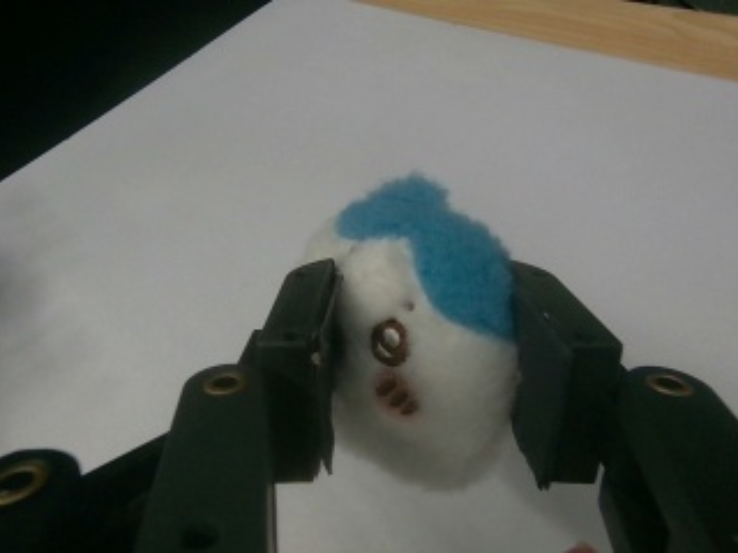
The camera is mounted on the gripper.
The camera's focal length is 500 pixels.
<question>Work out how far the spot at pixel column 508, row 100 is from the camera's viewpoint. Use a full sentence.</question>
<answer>The camera sees the spot at pixel column 508, row 100 at a depth of 29.9 centimetres.</answer>
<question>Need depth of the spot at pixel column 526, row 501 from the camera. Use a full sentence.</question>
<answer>The spot at pixel column 526, row 501 has a depth from the camera of 16.8 centimetres.</answer>
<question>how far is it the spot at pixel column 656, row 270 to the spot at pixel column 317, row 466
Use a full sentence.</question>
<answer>In the real scene, the spot at pixel column 656, row 270 and the spot at pixel column 317, row 466 are separated by 18.5 centimetres, point to point.</answer>
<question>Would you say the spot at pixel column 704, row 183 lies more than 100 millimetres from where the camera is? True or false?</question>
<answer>True</answer>
